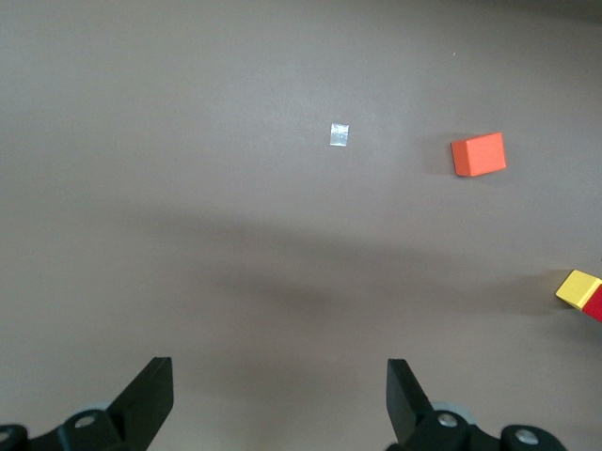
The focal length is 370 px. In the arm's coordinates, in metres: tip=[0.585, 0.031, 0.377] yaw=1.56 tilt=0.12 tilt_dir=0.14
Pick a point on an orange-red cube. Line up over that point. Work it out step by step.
Orange-red cube: pixel (480, 155)
Spot straight below the gripper: (292, 219)
Offset right in the picture ≈ 0.254 m
Offset up in the picture ≈ 0.089 m
Picture right, in the arm's axes = (cos(yaw), sin(yaw)) = (cos(1.56), sin(1.56)) = (0.011, 1.000)
Picture up, in the arm's axes = (-sin(yaw), cos(yaw)) = (-1.000, 0.011)
Move = offset right × picture right + offset up × picture up = 0.254 × (0.011, 1.000) + 0.089 × (-1.000, 0.011) = (-0.086, 0.255) m
New position = tip + move = (0.585, 0.031) + (-0.086, 0.255) = (0.499, 0.286) m
Length of the move = √((-0.086)² + 0.255²) = 0.269 m
Lined up before the move (within 0.02 m)? 0.269 ≥ 0.02, so no
